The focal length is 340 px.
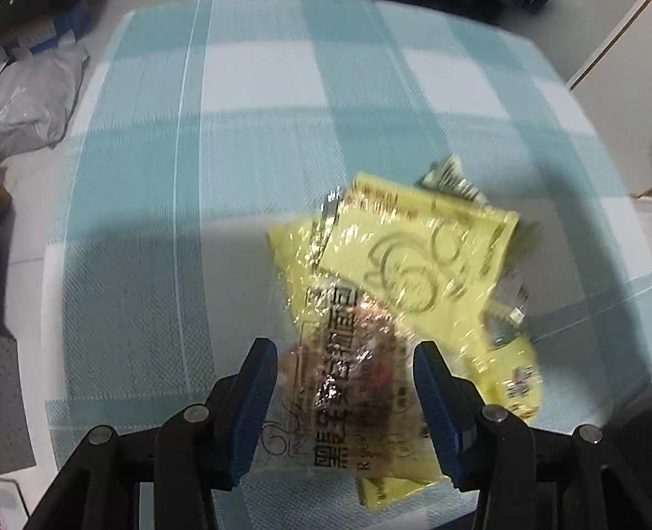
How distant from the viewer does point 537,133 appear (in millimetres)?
212

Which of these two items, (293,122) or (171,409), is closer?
(171,409)

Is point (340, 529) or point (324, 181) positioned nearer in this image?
point (340, 529)

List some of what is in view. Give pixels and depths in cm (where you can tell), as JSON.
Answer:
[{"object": "teal checked table", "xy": [255, 122], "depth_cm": 16.6}, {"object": "box", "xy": [40, 33]}, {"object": "grey bag", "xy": [24, 111]}]

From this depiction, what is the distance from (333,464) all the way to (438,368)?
5.7cm

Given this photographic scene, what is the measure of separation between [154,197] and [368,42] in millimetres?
185

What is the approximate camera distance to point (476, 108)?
8.09 inches

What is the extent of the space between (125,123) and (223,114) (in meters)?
0.057

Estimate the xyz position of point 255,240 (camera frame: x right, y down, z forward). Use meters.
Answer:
(-0.031, -0.011, 0.144)

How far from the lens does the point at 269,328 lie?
133 mm

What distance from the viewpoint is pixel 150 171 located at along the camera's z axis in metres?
0.146

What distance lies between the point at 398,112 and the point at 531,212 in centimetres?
10.4

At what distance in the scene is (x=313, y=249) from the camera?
141 mm

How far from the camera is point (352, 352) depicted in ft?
0.414

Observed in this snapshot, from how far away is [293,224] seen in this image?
5.84 inches

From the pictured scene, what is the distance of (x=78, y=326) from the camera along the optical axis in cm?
11.6

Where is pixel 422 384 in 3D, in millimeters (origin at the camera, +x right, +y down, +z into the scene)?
(30, 38, 100)

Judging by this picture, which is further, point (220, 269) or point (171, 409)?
point (220, 269)
